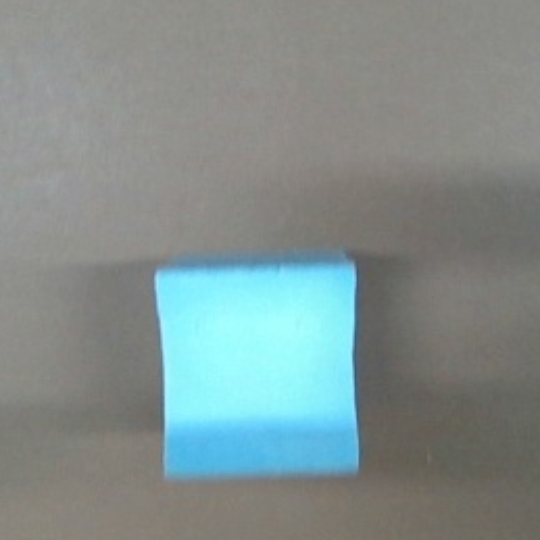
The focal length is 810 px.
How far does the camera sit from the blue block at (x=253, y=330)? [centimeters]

I'd estimate 23.0 centimeters.

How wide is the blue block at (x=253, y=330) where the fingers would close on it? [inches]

Roughly 2.1 inches.

